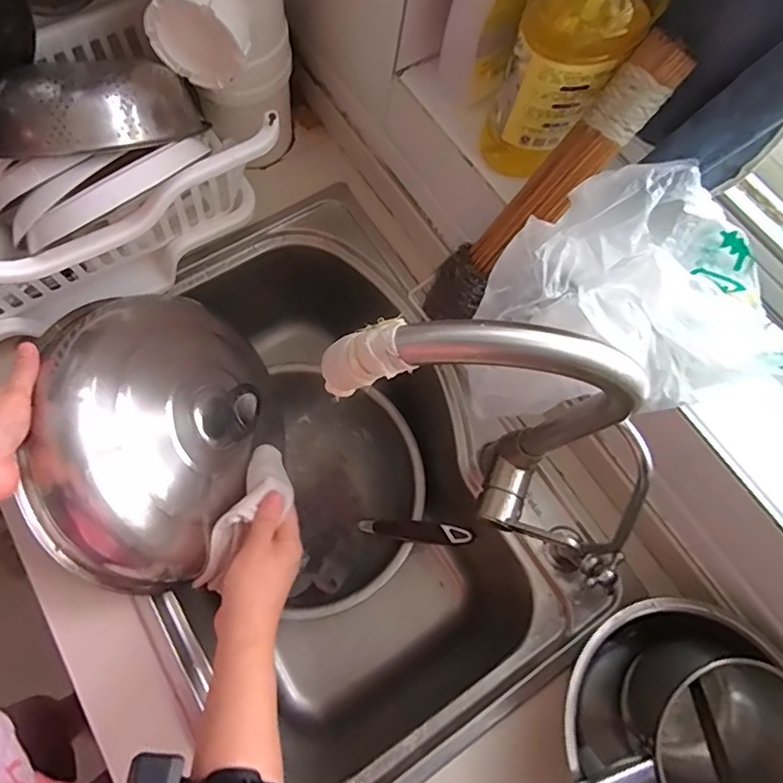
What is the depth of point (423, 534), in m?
0.675
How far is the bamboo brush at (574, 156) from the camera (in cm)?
46.2
